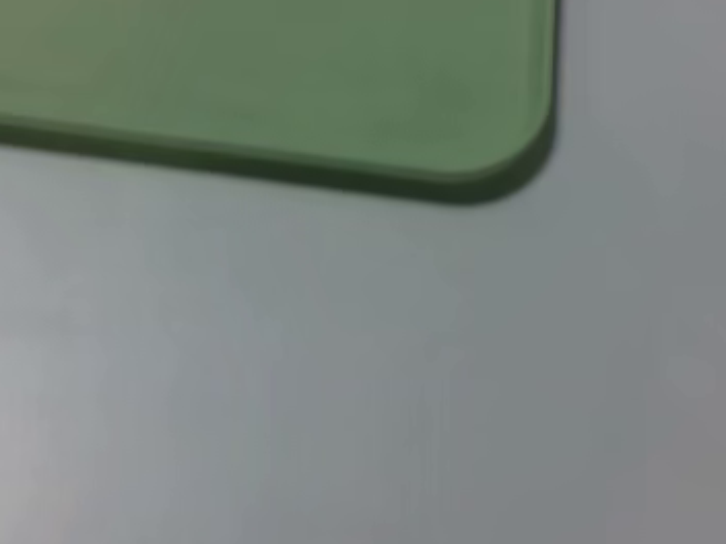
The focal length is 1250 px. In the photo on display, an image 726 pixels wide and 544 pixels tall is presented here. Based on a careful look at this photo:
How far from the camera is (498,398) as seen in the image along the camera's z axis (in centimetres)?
33.7

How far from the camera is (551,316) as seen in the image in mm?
348

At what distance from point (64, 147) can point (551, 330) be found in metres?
0.148

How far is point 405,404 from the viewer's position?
13.17 inches

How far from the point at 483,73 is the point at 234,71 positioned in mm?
75

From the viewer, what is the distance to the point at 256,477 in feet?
1.060

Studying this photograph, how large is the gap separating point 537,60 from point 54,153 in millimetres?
146

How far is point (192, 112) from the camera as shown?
1.196 ft

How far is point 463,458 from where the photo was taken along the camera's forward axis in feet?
1.082

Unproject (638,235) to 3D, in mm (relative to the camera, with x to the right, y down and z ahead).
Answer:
(79, -10, 361)

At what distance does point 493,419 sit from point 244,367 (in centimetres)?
6.8

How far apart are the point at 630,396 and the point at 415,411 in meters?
0.059

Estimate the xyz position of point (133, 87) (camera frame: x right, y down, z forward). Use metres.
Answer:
(-0.068, -0.054, 0.367)

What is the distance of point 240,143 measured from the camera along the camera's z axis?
0.356 meters

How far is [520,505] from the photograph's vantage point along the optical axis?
326 mm

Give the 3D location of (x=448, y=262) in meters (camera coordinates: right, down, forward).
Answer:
(0.024, -0.003, 0.352)

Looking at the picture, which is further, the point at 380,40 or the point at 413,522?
the point at 380,40

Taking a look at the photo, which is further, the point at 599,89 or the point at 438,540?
the point at 599,89

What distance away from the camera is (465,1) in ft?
1.271

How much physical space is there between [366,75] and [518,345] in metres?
0.094
